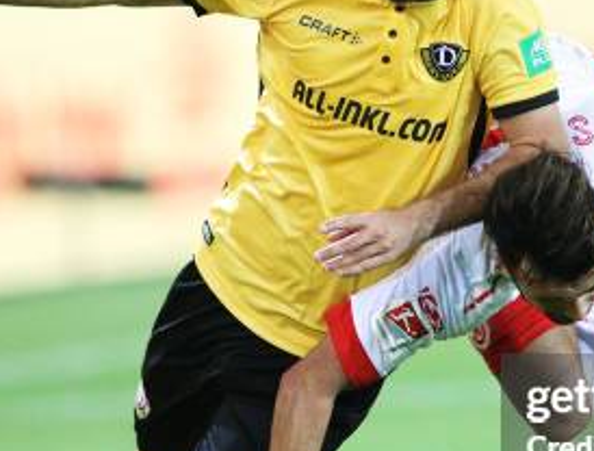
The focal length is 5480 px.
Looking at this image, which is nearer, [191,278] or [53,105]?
[191,278]

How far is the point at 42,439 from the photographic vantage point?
75.4 ft

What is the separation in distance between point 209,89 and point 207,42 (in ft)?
0.91

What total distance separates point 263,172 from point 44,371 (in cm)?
1082

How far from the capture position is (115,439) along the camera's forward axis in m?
22.9

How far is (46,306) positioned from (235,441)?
1412 centimetres

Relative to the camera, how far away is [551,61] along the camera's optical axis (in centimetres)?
1442

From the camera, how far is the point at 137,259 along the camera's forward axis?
102 ft

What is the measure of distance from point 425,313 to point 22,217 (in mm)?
15918

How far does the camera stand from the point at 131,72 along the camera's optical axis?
30.4 m

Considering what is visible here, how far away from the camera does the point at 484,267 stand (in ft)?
45.8

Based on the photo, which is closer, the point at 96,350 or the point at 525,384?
the point at 525,384

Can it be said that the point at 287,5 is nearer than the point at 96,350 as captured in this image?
Yes

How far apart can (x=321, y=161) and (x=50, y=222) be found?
598 inches

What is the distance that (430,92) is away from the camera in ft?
47.7

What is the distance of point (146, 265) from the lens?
31282 millimetres

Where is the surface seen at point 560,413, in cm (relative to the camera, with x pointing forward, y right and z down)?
(1557, 75, 53)

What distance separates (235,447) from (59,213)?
48.9ft

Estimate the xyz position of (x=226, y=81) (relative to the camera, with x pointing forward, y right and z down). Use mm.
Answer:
(31467, -404, -827)

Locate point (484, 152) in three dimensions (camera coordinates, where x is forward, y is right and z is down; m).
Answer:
(14.98, 0.51, -0.20)

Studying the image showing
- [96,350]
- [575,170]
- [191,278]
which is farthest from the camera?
[96,350]

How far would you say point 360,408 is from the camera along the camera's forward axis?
15333mm

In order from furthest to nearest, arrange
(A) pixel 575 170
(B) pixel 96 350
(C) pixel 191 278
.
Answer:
(B) pixel 96 350 > (C) pixel 191 278 > (A) pixel 575 170
